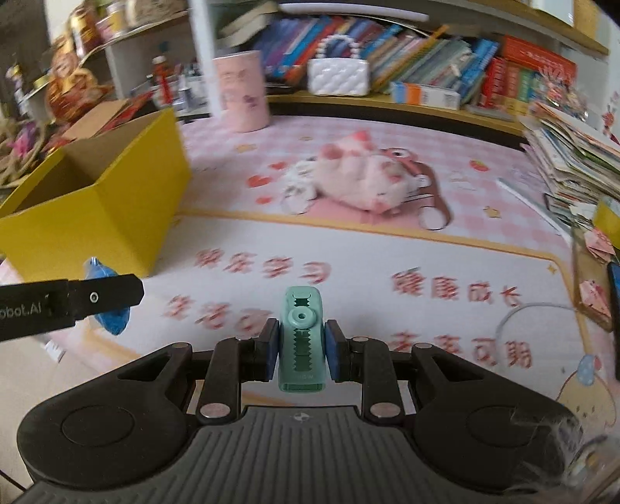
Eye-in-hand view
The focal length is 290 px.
How distant is the tabletop @ (x=388, y=248) from the pink plush toy @ (x=360, y=178)?

around 0.079 metres

How distant is point (x=244, y=89) from the white quilted bag @ (x=338, y=76)?

around 0.205 metres

How distant is point (x=450, y=52) from point (x=114, y=412)?

around 0.742 metres

How distant is point (x=178, y=114) from point (x=500, y=166)?

around 0.837 metres

